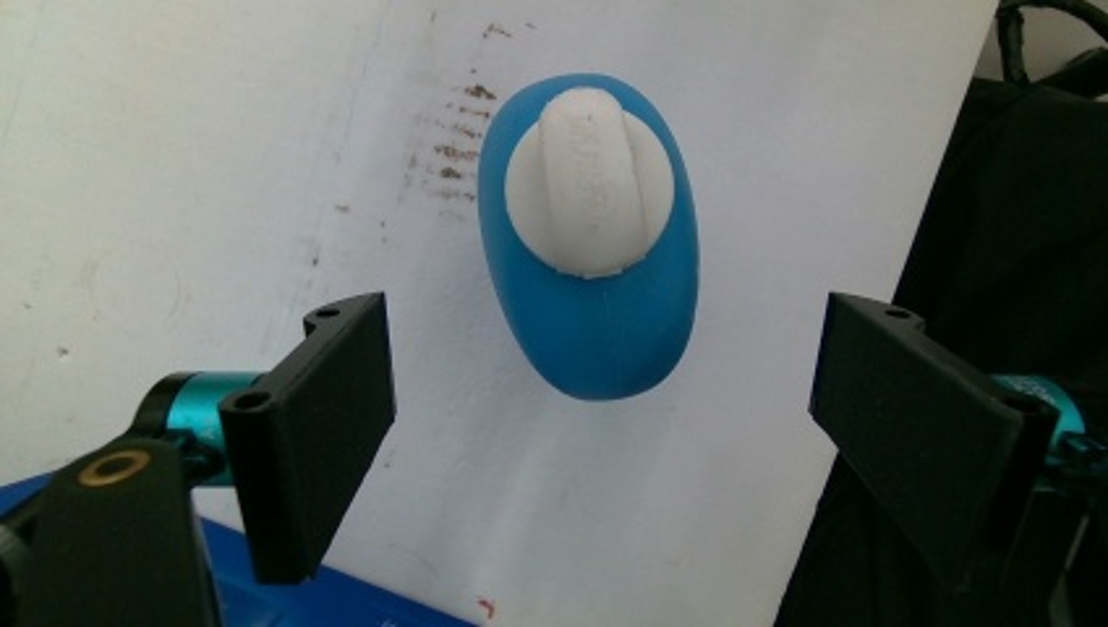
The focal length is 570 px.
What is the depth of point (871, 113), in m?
0.290
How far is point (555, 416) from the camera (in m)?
0.298
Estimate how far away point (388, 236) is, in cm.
29.9
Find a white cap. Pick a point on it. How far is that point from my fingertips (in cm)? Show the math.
Where the fingertips would meet: at (605, 345), depth: about 11.2 cm
White cap: at (589, 171), depth: about 10.0 cm
Ahead = object depth - fingertip depth = 10.0 - 11.2 = -1.2 cm
Right of the fingertips: about -0.4 cm
Down from the fingertips: about -3.1 cm
Straight-line distance = sqrt(ahead^2 + right^2 + down^2) = sqrt((-1.2)^2 + (-0.4)^2 + (-3.1)^2) = 3.3 cm
